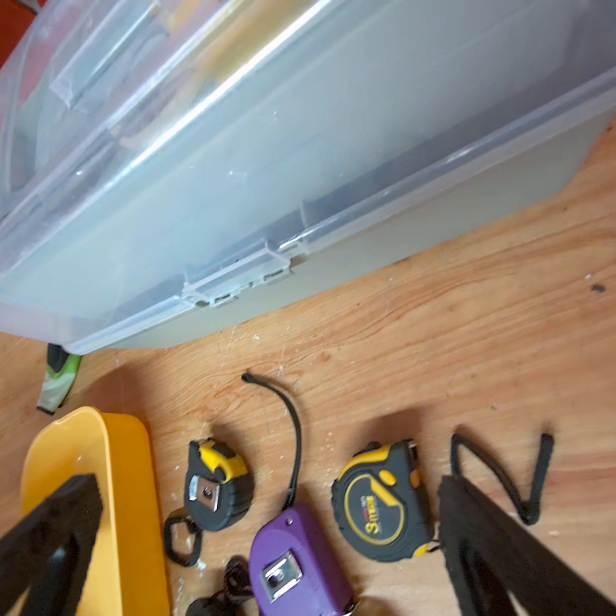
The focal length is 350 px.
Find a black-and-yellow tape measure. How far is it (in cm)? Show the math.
Pixel: (381, 507)
Opposite edges: (334, 513), (426, 492)
Size in the image = √((426 - 334)² + (513 - 492)²) = 94 px
Physical size ≈ 6.2 cm
Depth = focal length × physical size / size in the image = 350 × 6.2 / 94 = 23.1 cm
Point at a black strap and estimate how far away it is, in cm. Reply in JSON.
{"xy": [196, 531], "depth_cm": 33.5}
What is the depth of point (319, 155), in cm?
16.3
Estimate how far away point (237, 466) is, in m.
0.312
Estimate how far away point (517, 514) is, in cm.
21.2
